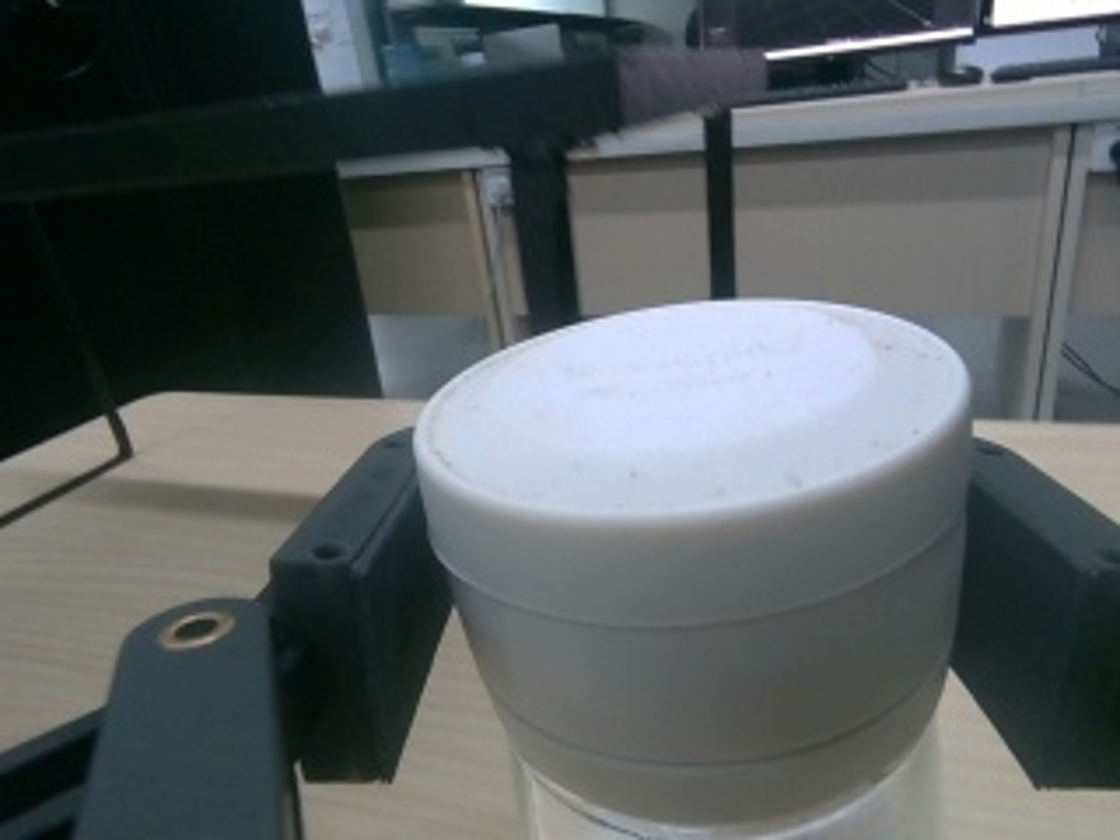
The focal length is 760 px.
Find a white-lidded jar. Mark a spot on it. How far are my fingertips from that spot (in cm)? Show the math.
Where the fingertips would meet: at (671, 464), depth: about 11.2 cm
White-lidded jar: at (694, 526), depth: about 6.1 cm
Forward = object depth - fingertip depth = 6.1 - 11.2 = -5.1 cm
Right of the fingertips: about -0.2 cm
Down from the fingertips: about 0.2 cm
Distance = sqrt(forward^2 + right^2 + down^2) = sqrt((-5.1)^2 + (-0.2)^2 + 0.2^2) = 5.1 cm
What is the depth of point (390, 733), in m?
0.076
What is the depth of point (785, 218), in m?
1.484
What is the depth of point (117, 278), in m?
1.440
